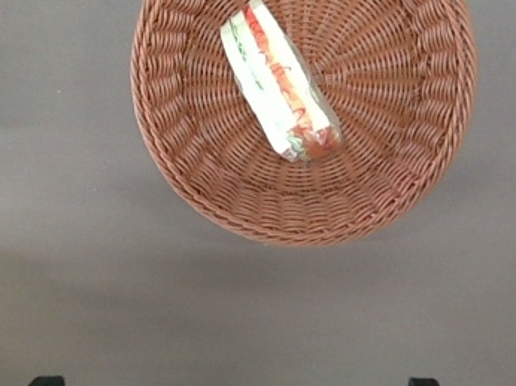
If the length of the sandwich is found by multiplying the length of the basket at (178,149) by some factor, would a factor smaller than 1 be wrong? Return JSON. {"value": "no"}
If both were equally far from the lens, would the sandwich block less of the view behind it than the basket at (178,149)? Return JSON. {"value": "yes"}
